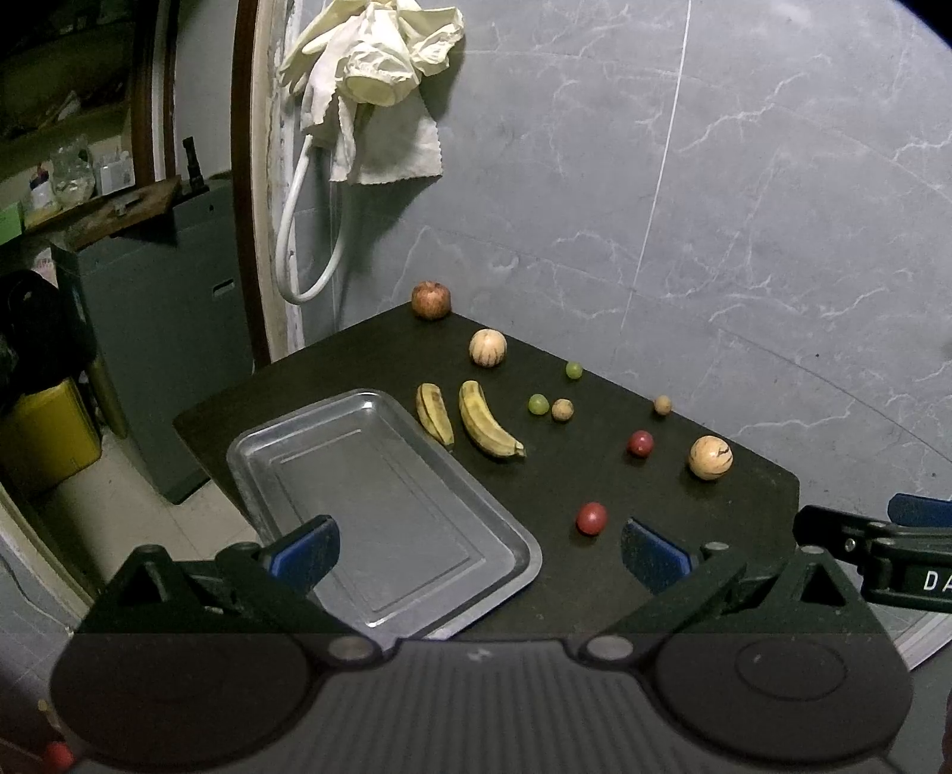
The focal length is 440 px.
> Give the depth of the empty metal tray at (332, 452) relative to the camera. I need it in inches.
17.9 in.
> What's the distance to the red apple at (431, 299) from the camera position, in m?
0.677 m.
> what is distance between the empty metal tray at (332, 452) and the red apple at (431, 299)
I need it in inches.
12.7 in.
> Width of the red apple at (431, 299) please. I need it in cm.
6.3 cm.
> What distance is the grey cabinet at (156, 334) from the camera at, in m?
0.904 m.
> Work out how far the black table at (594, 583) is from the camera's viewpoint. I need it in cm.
36.5 cm.
